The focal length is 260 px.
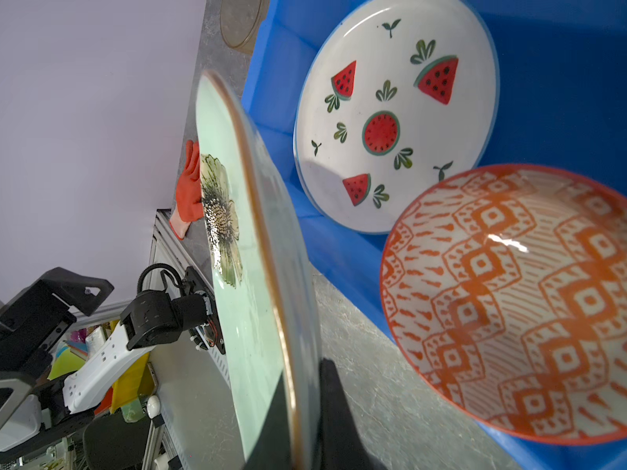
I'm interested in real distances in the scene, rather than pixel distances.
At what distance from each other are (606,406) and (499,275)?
69mm

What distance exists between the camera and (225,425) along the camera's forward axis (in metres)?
0.55

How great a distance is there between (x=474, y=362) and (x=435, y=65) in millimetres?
205

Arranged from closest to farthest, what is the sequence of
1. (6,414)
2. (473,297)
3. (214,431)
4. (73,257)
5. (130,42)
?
(473,297)
(6,414)
(130,42)
(214,431)
(73,257)

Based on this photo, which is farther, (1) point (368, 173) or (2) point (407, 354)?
(1) point (368, 173)

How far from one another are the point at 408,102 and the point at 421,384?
0.26 m

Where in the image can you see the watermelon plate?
(394, 118)

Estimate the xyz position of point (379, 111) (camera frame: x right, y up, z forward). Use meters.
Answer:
(0.063, 0.112, 0.253)

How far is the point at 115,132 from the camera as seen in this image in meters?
0.56

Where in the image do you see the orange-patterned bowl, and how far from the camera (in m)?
(535, 300), 0.156 m

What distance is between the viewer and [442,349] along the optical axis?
0.549 ft

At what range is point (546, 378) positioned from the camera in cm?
14.1

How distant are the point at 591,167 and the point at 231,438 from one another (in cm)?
65.8

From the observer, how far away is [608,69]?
181mm

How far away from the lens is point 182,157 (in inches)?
24.18

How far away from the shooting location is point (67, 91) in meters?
0.48

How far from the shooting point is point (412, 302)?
0.18 m

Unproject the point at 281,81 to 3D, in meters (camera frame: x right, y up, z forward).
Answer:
(-0.036, 0.161, 0.289)

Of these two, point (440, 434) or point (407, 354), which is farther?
point (440, 434)
